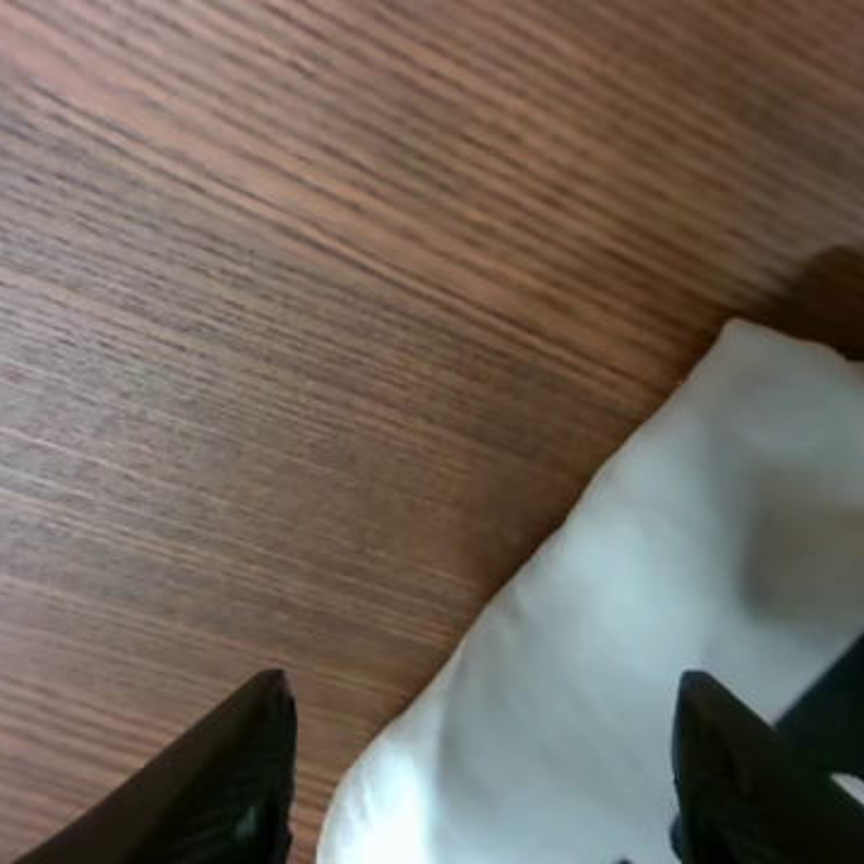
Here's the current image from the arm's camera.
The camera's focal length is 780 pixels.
Give the end-effector-frame move to the white fabric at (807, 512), all three parts. I need it in m. Use signs: + is left and up and forward.
-0.049, 0.010, 0.030
